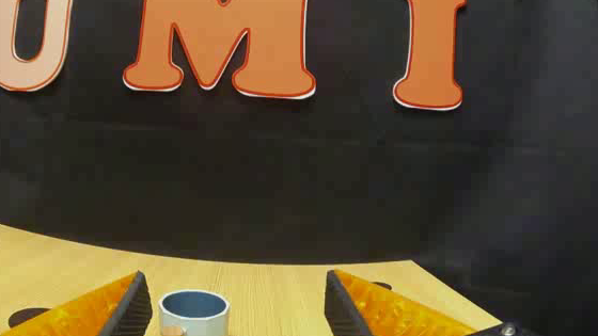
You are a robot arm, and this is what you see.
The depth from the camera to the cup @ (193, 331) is 0.283 metres.
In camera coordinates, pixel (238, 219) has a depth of 0.617 metres.
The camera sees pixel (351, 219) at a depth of 0.651 metres.
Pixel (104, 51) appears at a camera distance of 0.477 metres.
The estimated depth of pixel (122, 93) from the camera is 0.508 metres.
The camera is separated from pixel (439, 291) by 0.547 metres.
